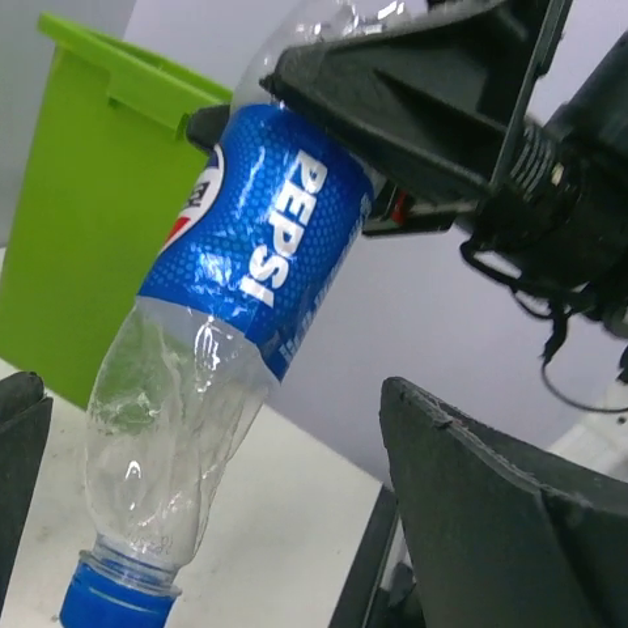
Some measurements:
Someone behind the camera is looking at the blue cap at (104, 602). Which way should they turn their head to see the bottle at (266, 229), right or left? right
Split the photo with one vertical cut so the bottle at (266, 229) and the blue cap at (104, 602) land in different parts: is the bottle at (266, 229) in the left or right part? right
